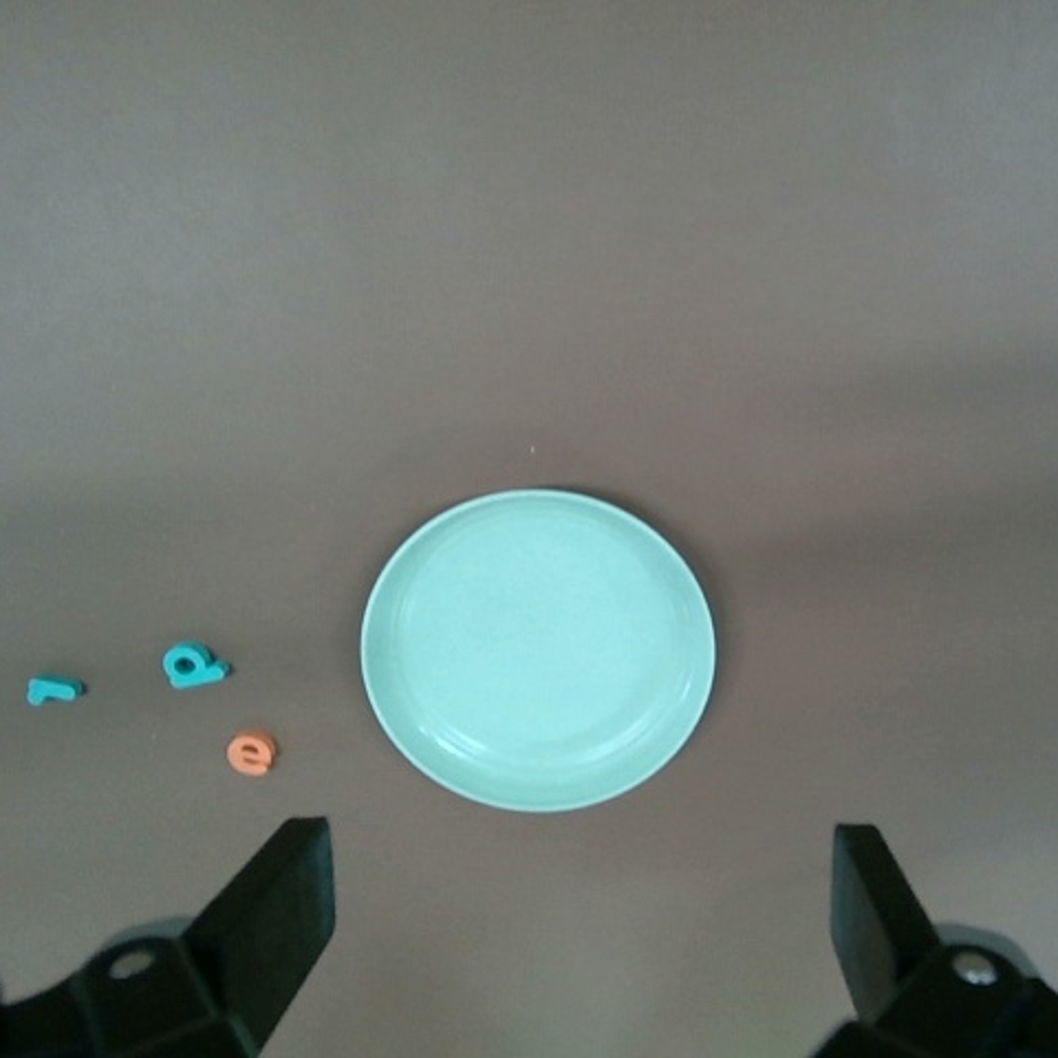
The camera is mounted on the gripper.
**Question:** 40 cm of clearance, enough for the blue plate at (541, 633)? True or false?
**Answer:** True.

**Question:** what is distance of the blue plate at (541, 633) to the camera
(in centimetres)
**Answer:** It's roughly 50 cm from the lens.

